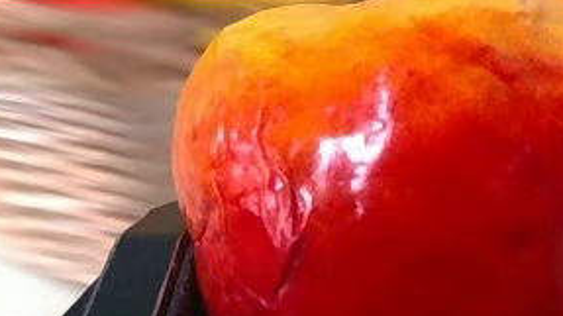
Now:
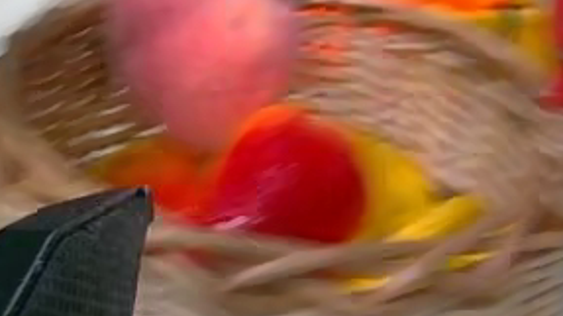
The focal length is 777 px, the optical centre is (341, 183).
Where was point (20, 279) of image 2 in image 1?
on the gripper
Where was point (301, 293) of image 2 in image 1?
hidden
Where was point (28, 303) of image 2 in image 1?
on the gripper
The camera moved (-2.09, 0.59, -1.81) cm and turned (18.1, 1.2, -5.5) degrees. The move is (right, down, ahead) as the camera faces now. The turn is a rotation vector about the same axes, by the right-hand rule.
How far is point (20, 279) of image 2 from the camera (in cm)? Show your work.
Match in image 1: it moves with the camera, so can't triangulate
Estimated depth: about 6.8 cm
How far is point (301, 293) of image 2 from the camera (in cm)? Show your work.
Match in image 1: hidden, so can't triangulate
Estimated depth: about 17.3 cm
